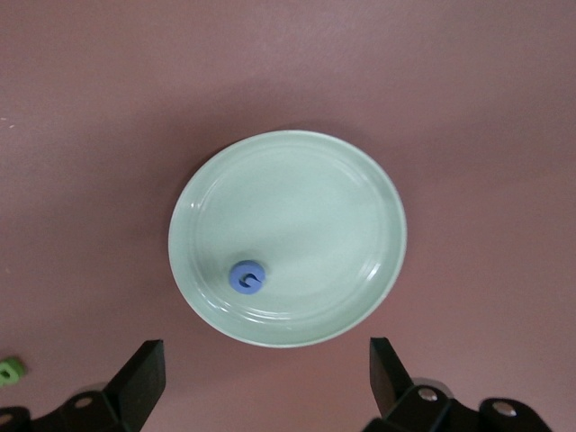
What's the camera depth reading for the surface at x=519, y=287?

0.356m

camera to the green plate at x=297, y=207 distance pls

0.300m

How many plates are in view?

One plate

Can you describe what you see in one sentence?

I see a pale green plate with a small, round blue object on it, resting on a pinkish-brown surface, with a bit of a bright green object at the left edge and my two black gripper fingers at the bottom.

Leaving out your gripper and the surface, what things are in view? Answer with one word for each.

Plate, objects

